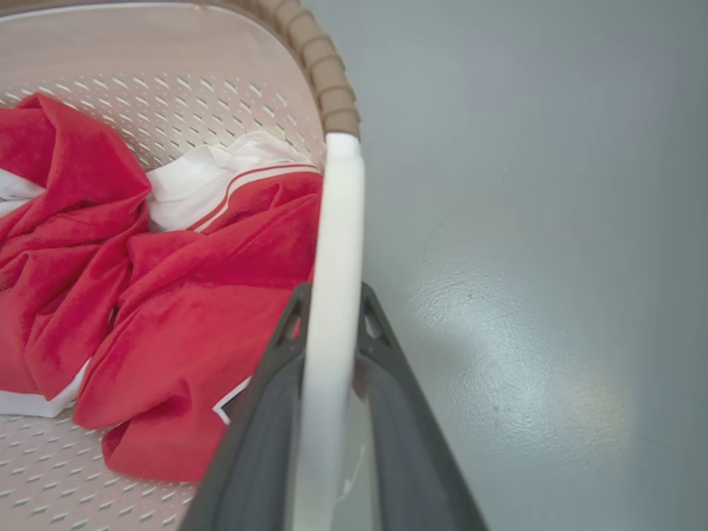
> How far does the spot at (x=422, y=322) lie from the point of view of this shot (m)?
0.224 m
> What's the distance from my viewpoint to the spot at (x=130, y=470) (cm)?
17.2 cm
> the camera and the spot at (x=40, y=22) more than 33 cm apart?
No
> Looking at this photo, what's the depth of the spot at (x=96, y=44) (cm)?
14.6 cm
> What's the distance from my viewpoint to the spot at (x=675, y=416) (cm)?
19.9 cm
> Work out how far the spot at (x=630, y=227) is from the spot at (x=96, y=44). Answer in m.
0.287 m
